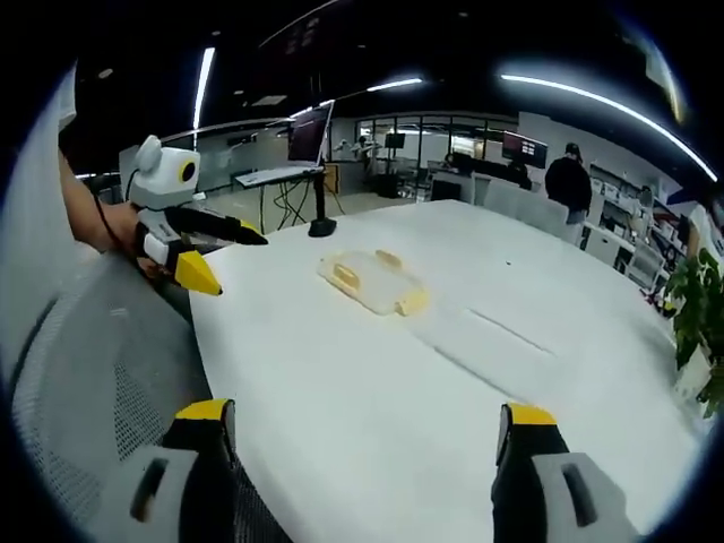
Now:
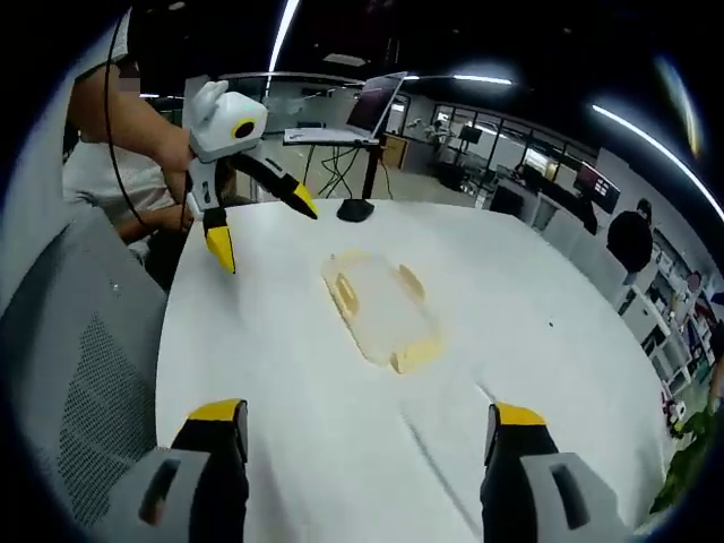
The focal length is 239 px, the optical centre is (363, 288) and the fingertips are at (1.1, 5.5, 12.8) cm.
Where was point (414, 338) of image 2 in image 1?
[406, 293]
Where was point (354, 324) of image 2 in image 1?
[359, 294]
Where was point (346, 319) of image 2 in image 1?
[350, 294]
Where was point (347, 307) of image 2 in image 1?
[349, 285]
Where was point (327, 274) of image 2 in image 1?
[323, 271]
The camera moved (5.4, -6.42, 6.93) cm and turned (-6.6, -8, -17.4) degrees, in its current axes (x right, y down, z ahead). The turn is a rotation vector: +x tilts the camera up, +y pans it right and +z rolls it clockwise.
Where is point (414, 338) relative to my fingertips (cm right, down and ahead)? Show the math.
Match in image 1: (406, 293)
Lens distortion: small
Corrected for the turn = (406, 293) rotated by (6.6, 8, 17.4) degrees = (442, 284)
Disparity in y = 284 − 338 = -54 px
Pixels from centre = 284 − 288 = -4 px
Depth = (focal length × move down − pixels from centre × move ahead) ÷ disparity = (239 × (-6.42) − (-4) × 6.93) ÷ (-54) = (-1534.38 − (-27.72)) ÷ (-54) = -1506.66 ÷ (-54) = 27.9 cm
Right of the camera ≈ 6.1 cm
Down from the camera ≈ 6.0 cm
From the fingertips = (right, down, depth) − fingertips = (6.1, 6.0, 27.9) − (1.1, 5.5, 12.8) = (5.0, 0.5, 15.1) cm
Would closing now pinch that exact spot? no
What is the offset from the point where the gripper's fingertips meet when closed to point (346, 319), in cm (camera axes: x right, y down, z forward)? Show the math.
Match in image 1: (350, 294)
Lens distortion: small
Corrected for the turn = (350, 294) rotated by (6.6, 8, 17.4) degrees = (386, 268)
Disparity in y = 268 − 319 = -51 px
Pixels from centre = 268 − 288 = -20 px
Depth = (focal length × move down − pixels from centre × move ahead) ÷ disparity = (239 × (-6.42) − (-20) × 6.93) ÷ (-51) = (-1534.38 − (-138.6)) ÷ (-51) = -1395.78 ÷ (-51) = 27.4 cm
Right of the camera = (x − centre x) × depth ÷ focal length = (346 − 363) × 27.4 ÷ 239 = -1.9 cm
Down from the camera = (y − centre y) × depth ÷ focal length = (319 − 288) × 27.4 ÷ 239 = 3.6 cm
From the fingertips = (right, down, depth) − fingertips = (-1.9, 3.6, 27.4) − (1.1, 5.5, 12.8) = (-3.0, -1.9, 14.6) cm
Would closing now pinch that exact spot? no
